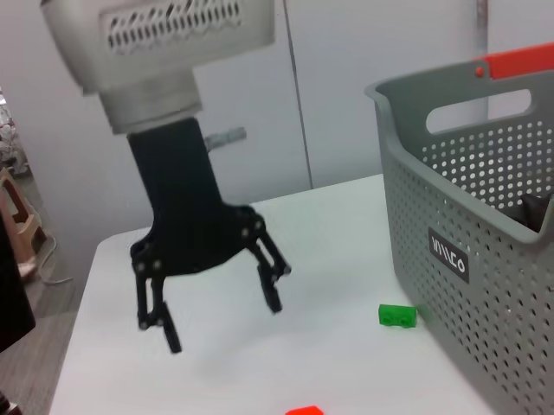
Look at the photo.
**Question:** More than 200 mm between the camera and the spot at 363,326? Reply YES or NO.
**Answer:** YES

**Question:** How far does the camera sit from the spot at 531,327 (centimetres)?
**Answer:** About 28.5 cm.

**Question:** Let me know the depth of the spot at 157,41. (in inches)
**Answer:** 10.8 in from the camera.

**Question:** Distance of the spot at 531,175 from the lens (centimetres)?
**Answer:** 52.9 cm from the camera.

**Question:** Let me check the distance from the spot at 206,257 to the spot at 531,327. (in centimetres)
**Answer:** roughly 20.0 cm

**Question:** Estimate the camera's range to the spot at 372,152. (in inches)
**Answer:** About 30.7 in from the camera.

